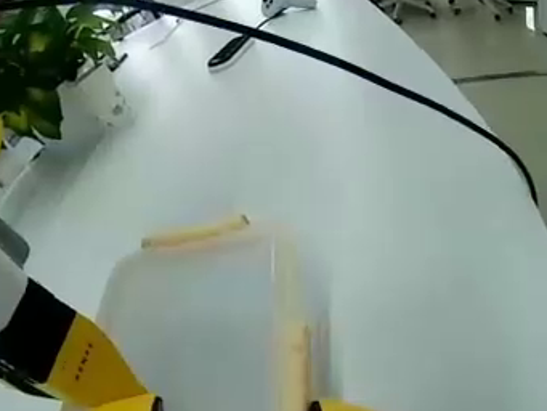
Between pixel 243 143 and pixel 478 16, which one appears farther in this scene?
pixel 478 16

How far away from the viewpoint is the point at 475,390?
0.438 ft

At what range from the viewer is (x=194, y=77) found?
561 millimetres

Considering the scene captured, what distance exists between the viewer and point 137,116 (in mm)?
544

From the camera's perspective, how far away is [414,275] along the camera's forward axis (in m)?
0.19

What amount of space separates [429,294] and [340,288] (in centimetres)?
5.6

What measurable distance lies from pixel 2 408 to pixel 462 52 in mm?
2492

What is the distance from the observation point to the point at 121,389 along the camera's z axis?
3.79 inches

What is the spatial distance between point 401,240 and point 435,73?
0.23 meters

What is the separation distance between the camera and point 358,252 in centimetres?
21.8

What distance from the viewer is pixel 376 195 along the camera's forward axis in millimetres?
245

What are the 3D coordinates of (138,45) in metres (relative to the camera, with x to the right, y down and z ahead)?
(-0.488, -0.622, 1.118)

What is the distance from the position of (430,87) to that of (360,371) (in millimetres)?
288

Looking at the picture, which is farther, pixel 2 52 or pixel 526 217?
pixel 2 52

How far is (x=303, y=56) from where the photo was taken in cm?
46.1

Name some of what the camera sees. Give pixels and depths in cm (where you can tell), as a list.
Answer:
- white table (405, 217): 22.3 cm
- potted green plant (26, 56): 37.4 cm
- black cable (374, 81)

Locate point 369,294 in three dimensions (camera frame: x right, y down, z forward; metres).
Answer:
(0.059, 0.052, 0.195)

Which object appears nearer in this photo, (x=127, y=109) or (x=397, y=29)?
(x=397, y=29)
